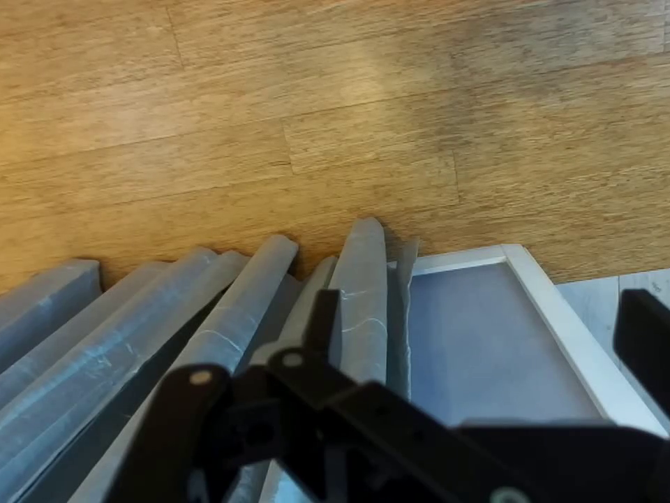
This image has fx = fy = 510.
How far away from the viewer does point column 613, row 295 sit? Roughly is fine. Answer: Point column 613, row 295 is at a depth of 50 in.
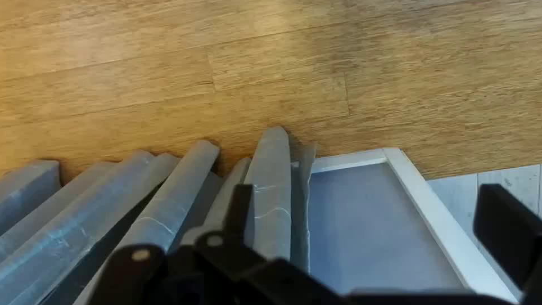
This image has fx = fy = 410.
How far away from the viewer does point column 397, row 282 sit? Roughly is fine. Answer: Point column 397, row 282 is at a depth of 27 in.
